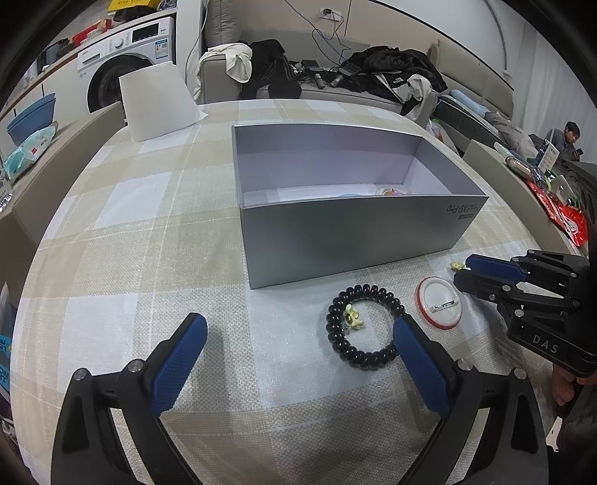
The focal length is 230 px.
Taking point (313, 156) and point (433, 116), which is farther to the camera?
point (433, 116)

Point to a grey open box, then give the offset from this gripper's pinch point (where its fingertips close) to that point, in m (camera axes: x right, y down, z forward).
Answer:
(347, 239), offset (0.027, -0.043, -0.007)

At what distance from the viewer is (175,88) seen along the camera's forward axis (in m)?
0.25

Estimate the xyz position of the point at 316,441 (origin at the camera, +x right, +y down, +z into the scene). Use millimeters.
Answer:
(9, 92, 86)

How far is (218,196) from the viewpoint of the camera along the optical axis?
190 mm

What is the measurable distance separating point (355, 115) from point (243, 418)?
1.627 feet

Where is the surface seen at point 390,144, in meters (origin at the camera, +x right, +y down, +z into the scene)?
(0.086, -0.104, 0.186)

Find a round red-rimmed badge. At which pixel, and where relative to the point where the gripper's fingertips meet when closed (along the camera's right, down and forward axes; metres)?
(440,308), offset (0.101, 0.003, 0.007)

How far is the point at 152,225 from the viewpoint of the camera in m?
0.16

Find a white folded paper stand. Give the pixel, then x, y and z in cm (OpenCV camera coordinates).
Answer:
(157, 101), at (-20.7, -22.5, 23.3)

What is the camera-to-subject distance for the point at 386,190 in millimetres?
211

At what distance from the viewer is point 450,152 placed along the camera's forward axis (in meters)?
0.36

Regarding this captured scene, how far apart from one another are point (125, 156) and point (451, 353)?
0.42 m

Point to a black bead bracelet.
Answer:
(364, 330)

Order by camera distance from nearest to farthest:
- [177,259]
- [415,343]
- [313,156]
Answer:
[415,343] → [177,259] → [313,156]

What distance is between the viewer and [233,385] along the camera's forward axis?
0.10 meters

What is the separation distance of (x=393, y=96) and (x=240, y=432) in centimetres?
151.0

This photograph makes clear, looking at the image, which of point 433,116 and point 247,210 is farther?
point 433,116

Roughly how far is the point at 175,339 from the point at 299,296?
0.08 m

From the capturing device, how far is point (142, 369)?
0.06 meters

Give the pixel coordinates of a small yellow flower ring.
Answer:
(456,266)

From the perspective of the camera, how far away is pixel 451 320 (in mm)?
132
